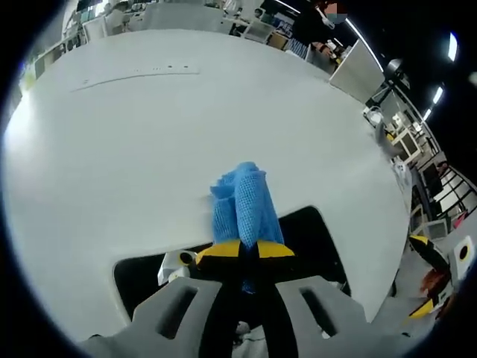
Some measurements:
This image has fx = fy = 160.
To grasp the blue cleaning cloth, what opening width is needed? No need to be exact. approximately 5 cm
